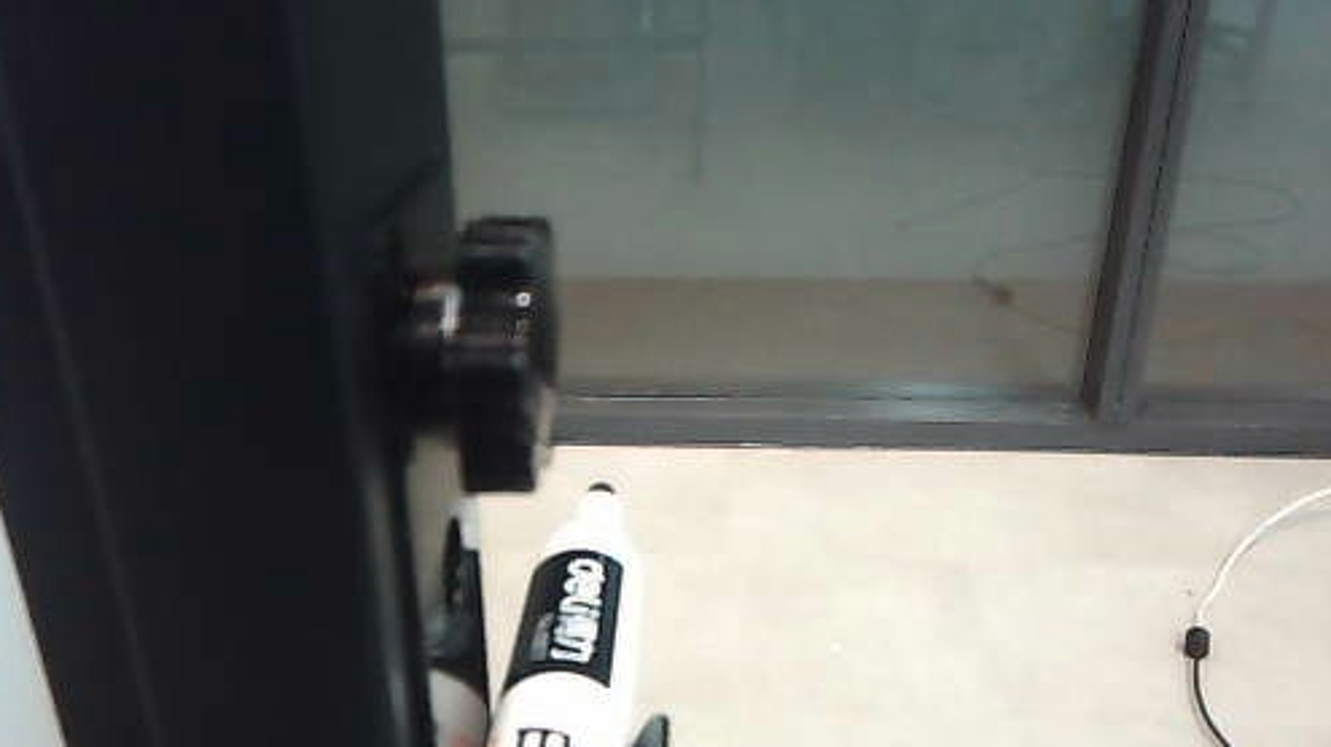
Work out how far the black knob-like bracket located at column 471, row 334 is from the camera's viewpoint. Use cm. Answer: roughly 9.0cm
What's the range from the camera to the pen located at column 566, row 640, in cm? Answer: roughly 13.6cm
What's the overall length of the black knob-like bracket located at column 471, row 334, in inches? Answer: roughly 0.8in
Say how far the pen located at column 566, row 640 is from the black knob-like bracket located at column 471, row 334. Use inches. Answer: roughly 2.2in
